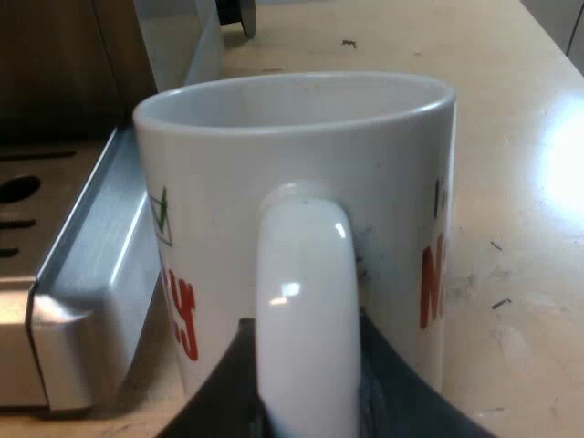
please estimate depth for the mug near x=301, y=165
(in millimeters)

115 millimeters

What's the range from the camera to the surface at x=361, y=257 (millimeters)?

130 millimeters

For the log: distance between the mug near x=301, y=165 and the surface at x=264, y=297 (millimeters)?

37 millimeters

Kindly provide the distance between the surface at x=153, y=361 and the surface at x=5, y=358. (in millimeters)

60 millimeters

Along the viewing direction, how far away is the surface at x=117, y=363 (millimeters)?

204 millimeters

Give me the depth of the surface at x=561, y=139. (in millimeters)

348 millimeters

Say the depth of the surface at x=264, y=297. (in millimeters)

88 millimeters

